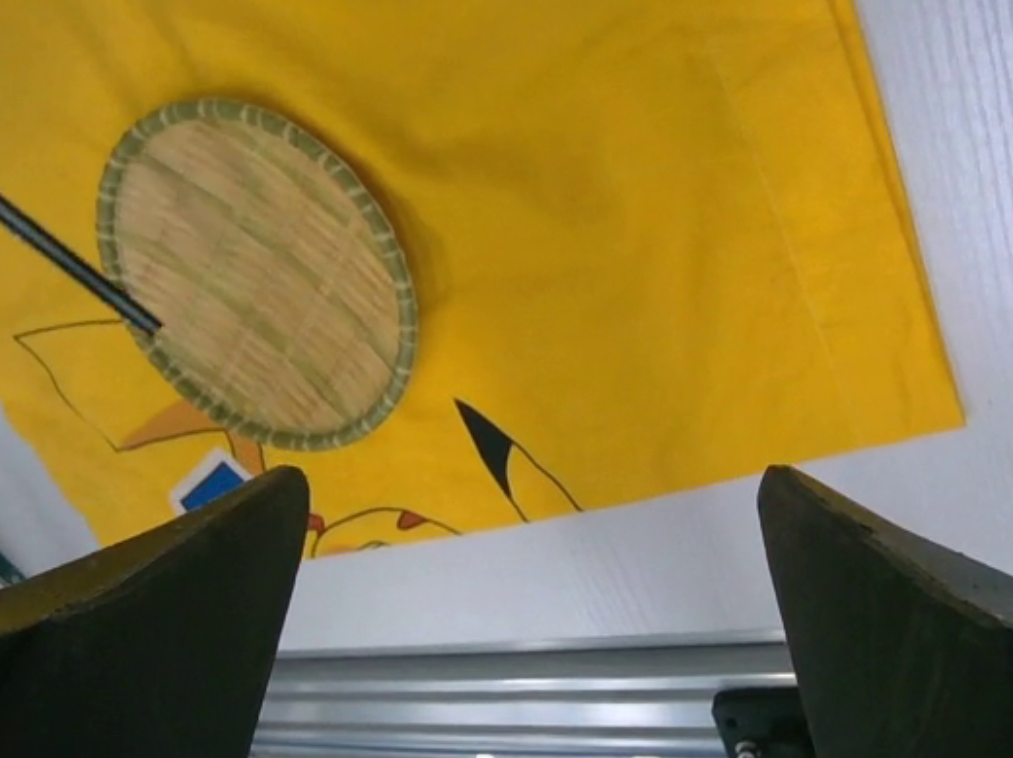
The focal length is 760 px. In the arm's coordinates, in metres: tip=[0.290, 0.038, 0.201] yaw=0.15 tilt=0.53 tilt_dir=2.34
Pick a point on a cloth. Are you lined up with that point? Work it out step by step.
Cloth: pixel (603, 111)
Going straight down, the gripper lands at: (684, 237)
Error right in the image ~ -0.035 m
Error up in the image ~ 0.048 m
Image right, in the arm's axes = (cos(yaw), sin(yaw)) = (cos(0.15), sin(0.15)) = (0.989, 0.149)
Image up, in the arm's axes = (-sin(yaw), cos(yaw)) = (-0.149, 0.989)
Move = error right * image right + error up * image up = -0.035 * (0.989, 0.149) + 0.048 * (-0.149, 0.989) = (-0.042, 0.042) m
New position = tip + move = (0.290, 0.038) + (-0.042, 0.042) = (0.248, 0.080) m
Distance to move = sqrt((-0.042)**2 + 0.042**2) = 0.059 m
Lined up (within 0.02 m)? 0.059 >= 0.02, so no
